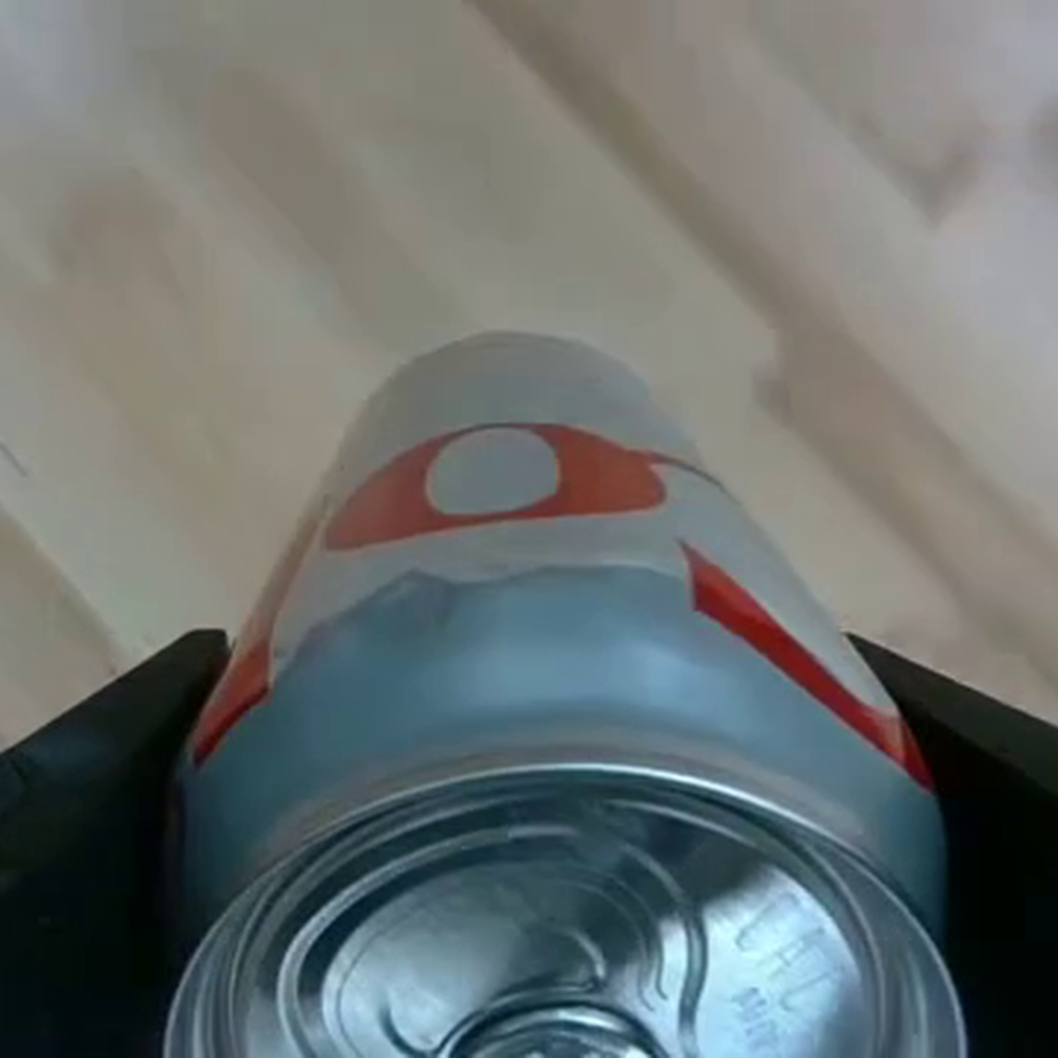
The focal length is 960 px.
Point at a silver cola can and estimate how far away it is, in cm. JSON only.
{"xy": [562, 839], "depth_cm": 6.5}
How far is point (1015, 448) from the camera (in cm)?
22.1
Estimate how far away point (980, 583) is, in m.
0.224
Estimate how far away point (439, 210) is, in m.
0.234
